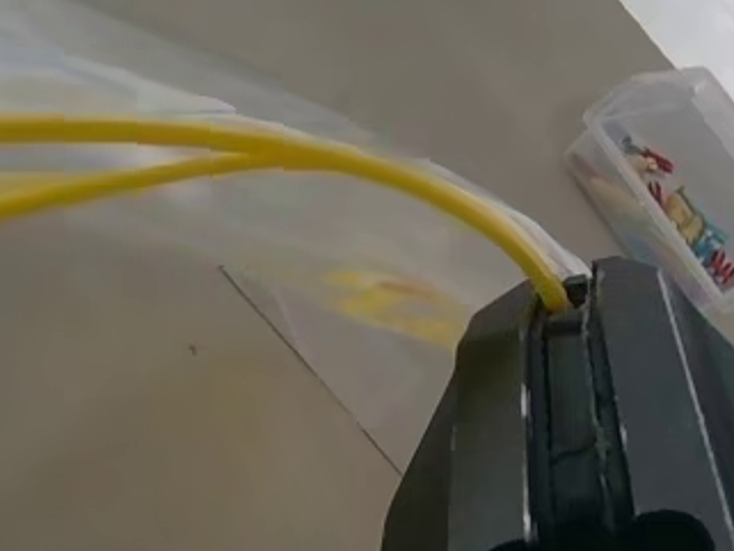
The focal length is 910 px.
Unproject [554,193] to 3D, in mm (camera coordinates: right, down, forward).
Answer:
(83, -36, 389)

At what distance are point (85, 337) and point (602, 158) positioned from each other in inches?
10.48

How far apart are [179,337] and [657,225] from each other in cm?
24.8

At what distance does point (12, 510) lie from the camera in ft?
0.575

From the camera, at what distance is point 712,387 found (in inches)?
2.62

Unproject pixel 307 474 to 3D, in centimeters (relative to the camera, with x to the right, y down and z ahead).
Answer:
(-1.3, 4.7, 22.2)

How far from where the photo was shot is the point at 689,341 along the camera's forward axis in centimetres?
7.0

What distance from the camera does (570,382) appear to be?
0.242 ft

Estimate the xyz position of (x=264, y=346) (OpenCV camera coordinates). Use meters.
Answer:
(-0.024, 0.017, 0.224)

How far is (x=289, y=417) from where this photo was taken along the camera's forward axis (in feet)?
0.741

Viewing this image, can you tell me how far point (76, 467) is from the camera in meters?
0.187

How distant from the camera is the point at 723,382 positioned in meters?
0.067

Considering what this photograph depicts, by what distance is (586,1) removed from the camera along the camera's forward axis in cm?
56.8

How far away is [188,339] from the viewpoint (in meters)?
0.217
